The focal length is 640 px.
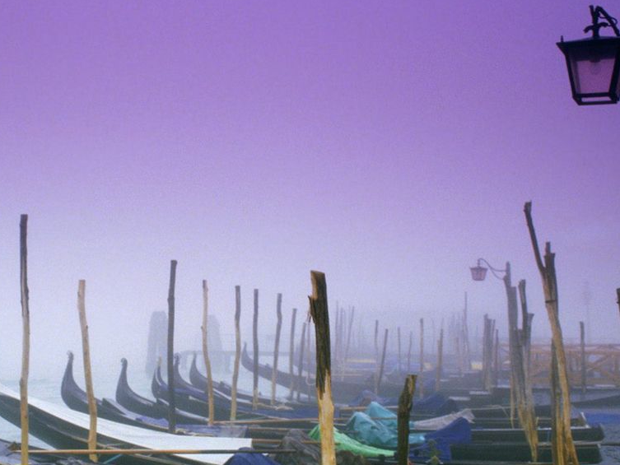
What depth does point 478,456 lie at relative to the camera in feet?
27.9

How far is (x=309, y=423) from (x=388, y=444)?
3575mm

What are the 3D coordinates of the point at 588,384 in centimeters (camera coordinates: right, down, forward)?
(746, 414, 1801)

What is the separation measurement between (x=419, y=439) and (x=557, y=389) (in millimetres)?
1705

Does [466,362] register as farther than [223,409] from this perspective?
Yes

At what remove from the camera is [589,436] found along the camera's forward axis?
879 cm

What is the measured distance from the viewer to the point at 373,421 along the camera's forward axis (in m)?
7.43

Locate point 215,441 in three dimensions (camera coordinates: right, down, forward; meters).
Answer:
(-1.11, 2.44, 7.34)

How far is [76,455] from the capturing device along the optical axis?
24.3ft

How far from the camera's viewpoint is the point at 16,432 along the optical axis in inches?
587

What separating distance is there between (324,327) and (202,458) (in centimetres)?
495

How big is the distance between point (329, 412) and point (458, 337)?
2809cm

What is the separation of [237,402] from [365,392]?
3144 mm

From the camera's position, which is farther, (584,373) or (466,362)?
(466,362)

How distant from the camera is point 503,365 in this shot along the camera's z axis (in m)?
28.6

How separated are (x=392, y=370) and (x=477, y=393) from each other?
849 centimetres

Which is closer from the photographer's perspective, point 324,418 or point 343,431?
point 324,418

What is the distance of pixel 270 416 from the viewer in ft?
38.7

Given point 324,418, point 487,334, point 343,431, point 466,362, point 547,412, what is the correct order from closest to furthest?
point 324,418, point 343,431, point 547,412, point 487,334, point 466,362

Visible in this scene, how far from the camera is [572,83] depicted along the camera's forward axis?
2774 mm

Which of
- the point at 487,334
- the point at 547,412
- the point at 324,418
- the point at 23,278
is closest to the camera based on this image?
the point at 324,418

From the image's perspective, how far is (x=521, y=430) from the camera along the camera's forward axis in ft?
30.7

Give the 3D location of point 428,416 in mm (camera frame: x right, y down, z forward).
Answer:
(1975, 3132, 11013)
